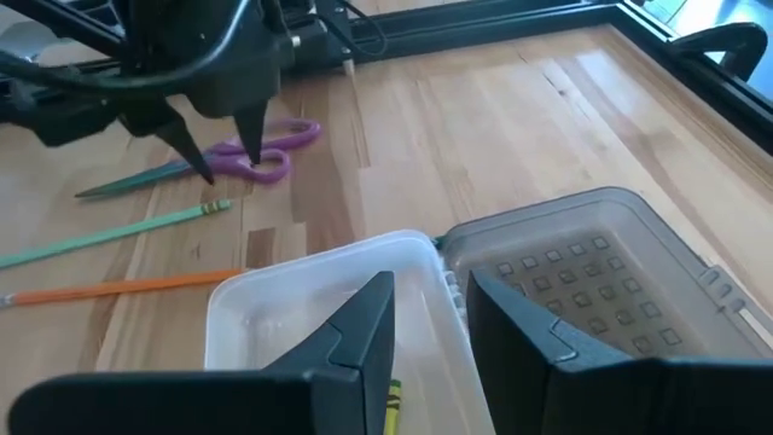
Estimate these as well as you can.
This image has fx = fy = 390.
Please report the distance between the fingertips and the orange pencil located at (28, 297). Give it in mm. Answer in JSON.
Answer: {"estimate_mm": 311}
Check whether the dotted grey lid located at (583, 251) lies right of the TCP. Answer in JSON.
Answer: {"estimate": true}
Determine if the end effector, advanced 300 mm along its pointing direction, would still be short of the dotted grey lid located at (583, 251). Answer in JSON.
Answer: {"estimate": false}
